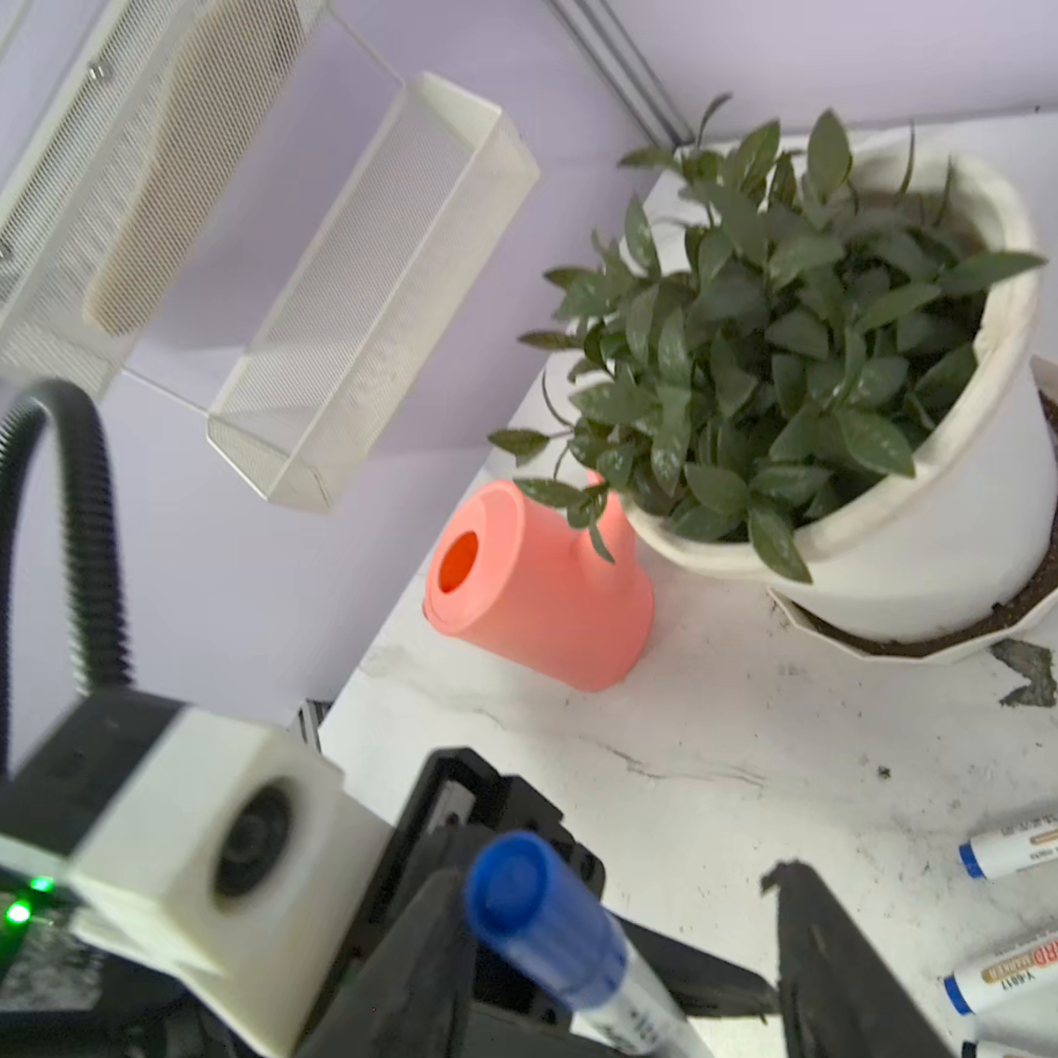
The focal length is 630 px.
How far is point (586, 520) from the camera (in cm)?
25.0
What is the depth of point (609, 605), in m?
0.385
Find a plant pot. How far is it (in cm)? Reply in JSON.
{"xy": [932, 548], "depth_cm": 22.2}
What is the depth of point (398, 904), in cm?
15.9
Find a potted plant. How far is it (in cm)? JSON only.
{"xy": [808, 424], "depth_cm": 18.6}
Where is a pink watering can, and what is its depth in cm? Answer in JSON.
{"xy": [523, 591], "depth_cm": 34.8}
